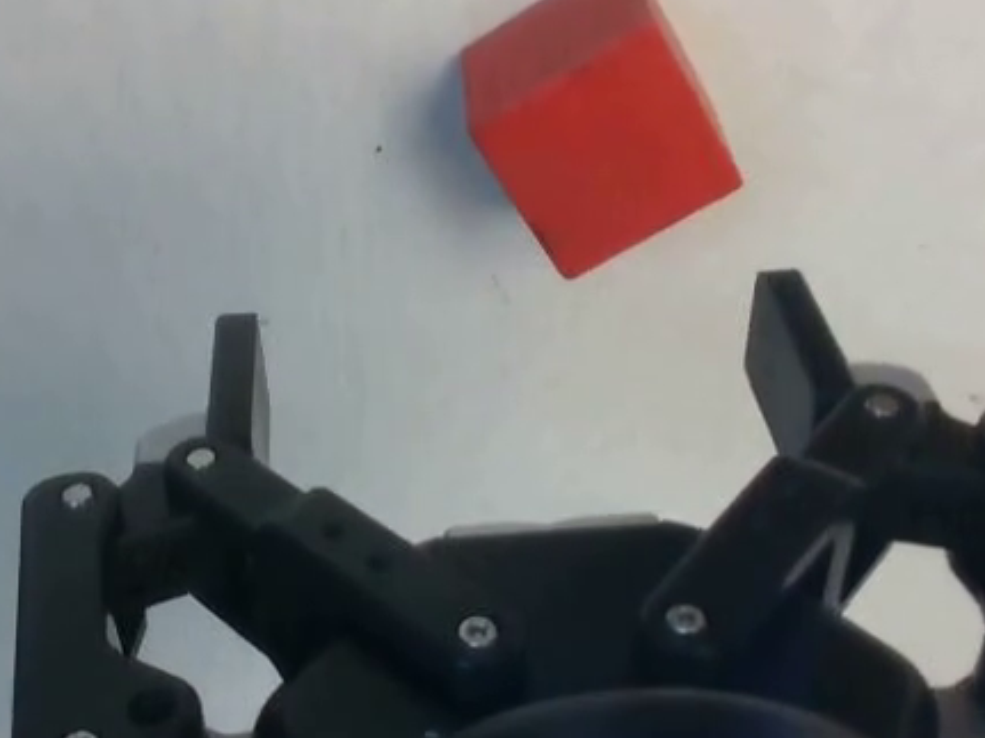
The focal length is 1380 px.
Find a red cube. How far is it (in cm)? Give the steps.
Location: (595, 129)
Edge pixels: (531, 8), (655, 232)
Span in the image = sqrt((655 - 531)^2 + (232 - 8)^2) = 256 px
Actual span ≈ 6.6 cm
Depth = focal length * actual span / span in the image = 1380 * 6.6 / 256 = 35.6 cm
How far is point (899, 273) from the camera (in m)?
0.405
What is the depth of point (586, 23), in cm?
33.2
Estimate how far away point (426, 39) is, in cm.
36.8
